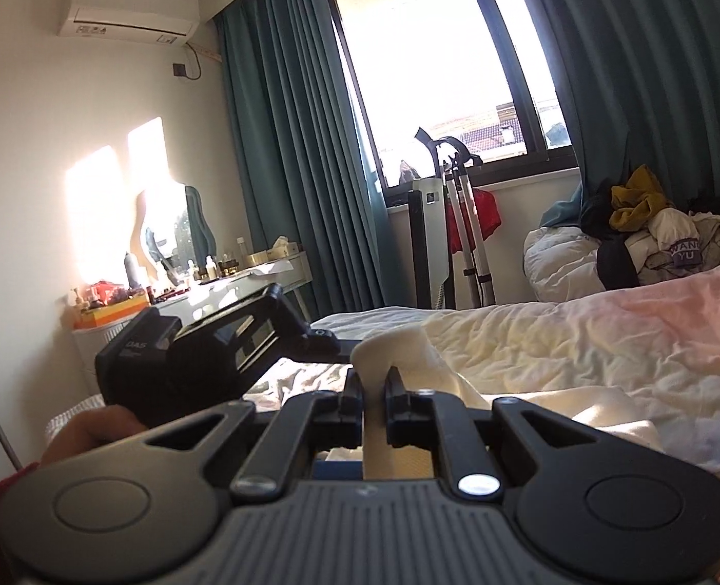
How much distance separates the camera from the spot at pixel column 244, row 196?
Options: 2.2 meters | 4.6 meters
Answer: 2.2 meters
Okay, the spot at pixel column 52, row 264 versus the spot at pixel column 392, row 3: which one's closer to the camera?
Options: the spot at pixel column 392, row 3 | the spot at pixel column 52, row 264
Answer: the spot at pixel column 52, row 264
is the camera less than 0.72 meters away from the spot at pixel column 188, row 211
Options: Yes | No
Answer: No
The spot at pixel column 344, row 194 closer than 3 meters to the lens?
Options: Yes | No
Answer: Yes
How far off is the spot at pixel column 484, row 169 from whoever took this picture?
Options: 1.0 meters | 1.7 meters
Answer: 1.7 meters
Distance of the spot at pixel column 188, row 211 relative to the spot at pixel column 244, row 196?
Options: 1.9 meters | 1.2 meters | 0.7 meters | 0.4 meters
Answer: 0.4 meters
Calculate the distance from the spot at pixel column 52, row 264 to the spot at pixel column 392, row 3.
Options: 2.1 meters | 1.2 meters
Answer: 2.1 meters
